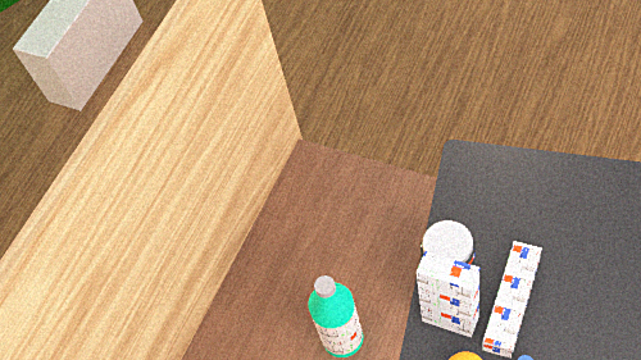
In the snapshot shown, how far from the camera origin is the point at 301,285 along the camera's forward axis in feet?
4.836

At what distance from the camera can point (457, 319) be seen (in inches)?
52.47

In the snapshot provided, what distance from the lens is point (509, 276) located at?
4.522 ft

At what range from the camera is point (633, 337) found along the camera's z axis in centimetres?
132.6

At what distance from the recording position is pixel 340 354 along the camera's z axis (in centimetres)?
137.6

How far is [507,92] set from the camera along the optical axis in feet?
8.975

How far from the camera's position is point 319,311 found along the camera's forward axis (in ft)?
4.149

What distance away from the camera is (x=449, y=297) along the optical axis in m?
1.274

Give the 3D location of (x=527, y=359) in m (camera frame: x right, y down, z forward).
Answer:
(0.323, 0.281, 1.286)

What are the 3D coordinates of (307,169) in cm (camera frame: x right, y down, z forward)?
(-2.4, -1.9, 160.5)
